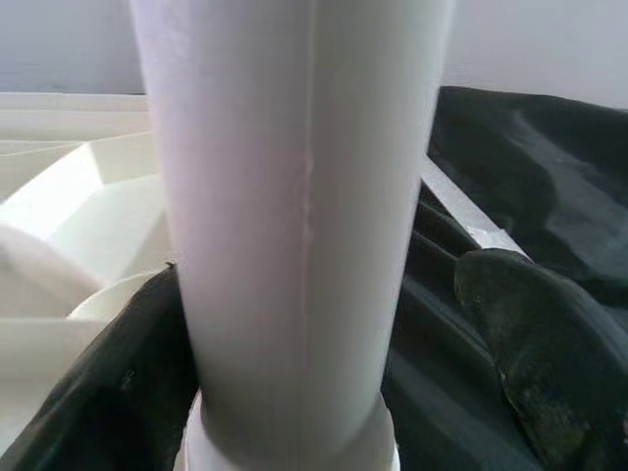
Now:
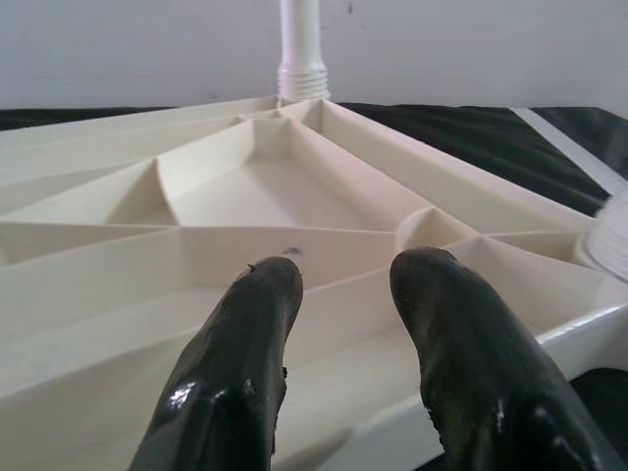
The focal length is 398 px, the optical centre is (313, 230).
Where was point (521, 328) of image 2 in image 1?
on the gripper
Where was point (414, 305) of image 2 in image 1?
on the gripper
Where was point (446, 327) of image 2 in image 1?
on the gripper
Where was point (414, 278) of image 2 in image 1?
on the gripper
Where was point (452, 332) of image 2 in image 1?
on the gripper
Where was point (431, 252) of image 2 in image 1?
on the gripper
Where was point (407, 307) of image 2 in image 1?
on the gripper
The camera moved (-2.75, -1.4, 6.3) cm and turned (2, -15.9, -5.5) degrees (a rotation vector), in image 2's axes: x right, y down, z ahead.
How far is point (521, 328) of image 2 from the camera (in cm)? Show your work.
Match in image 1: it moves with the camera, so can't triangulate
Depth: about 6.7 cm
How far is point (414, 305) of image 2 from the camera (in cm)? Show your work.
Match in image 1: it moves with the camera, so can't triangulate
Depth: about 8.4 cm
